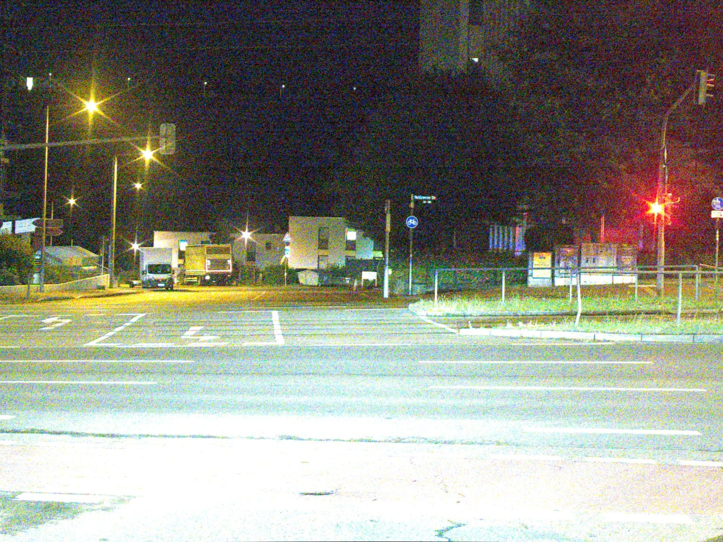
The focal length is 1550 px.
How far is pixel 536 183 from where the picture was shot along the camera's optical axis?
5405 cm

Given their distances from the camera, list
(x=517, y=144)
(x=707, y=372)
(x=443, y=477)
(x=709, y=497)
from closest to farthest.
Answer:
(x=709, y=497) → (x=443, y=477) → (x=707, y=372) → (x=517, y=144)

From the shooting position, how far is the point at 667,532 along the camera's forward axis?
885cm

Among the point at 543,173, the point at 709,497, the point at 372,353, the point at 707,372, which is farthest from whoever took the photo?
the point at 543,173

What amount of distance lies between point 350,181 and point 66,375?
57.9 metres

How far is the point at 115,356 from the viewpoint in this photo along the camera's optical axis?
70.7 ft

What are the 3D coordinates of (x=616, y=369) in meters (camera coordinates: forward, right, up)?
(19.32, 3.18, -1.23)

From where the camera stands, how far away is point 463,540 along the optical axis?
8.38 metres

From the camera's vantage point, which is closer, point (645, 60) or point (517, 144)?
point (645, 60)

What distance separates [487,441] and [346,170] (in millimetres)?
67316

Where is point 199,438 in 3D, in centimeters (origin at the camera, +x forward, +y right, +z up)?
(1264, -133, -136)

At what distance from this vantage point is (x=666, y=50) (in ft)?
185

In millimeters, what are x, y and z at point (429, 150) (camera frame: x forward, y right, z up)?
(58390, 2544, 4523)

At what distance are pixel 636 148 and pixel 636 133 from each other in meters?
1.09

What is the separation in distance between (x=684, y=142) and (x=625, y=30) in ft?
14.6

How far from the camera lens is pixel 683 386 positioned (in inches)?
690

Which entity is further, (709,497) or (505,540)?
(709,497)

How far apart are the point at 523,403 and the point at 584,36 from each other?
131ft

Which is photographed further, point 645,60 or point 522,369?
point 645,60

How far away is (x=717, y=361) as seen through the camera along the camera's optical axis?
20401mm

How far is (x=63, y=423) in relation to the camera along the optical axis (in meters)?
13.4

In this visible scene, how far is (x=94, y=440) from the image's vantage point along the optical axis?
40.6 feet

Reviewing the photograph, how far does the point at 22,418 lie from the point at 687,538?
23.1ft
